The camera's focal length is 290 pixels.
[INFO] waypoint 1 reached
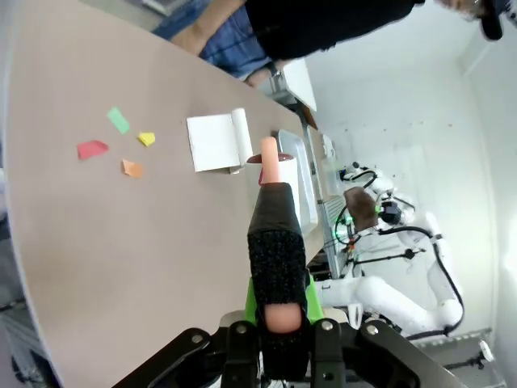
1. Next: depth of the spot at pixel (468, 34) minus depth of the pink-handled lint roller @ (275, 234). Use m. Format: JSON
{"value_m": 2.2}
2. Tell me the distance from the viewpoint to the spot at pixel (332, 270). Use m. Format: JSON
{"value_m": 2.2}
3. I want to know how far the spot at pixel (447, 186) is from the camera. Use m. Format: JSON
{"value_m": 3.2}
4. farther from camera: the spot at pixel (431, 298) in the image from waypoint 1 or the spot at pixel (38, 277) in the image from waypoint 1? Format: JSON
{"value": "spot at pixel (431, 298) in the image from waypoint 1"}
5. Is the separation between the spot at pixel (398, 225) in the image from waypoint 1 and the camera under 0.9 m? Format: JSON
{"value": false}
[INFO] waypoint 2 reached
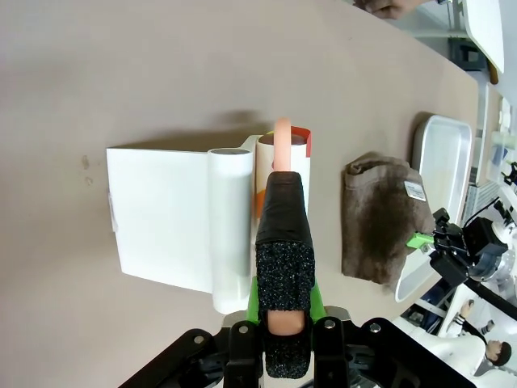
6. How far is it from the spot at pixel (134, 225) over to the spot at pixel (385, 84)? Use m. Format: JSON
{"value_m": 0.4}
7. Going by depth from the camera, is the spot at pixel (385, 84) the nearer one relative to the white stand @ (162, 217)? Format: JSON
{"value": false}
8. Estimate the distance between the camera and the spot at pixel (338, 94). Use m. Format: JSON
{"value_m": 0.3}
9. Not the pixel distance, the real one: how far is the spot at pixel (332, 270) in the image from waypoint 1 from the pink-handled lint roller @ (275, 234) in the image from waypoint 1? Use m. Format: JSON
{"value_m": 2.2}
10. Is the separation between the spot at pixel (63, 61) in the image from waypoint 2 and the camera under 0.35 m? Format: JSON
{"value": true}
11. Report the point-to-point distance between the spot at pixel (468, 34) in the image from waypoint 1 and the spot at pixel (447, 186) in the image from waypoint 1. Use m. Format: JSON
{"value_m": 1.9}
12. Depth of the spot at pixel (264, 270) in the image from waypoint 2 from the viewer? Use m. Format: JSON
{"value_m": 0.1}
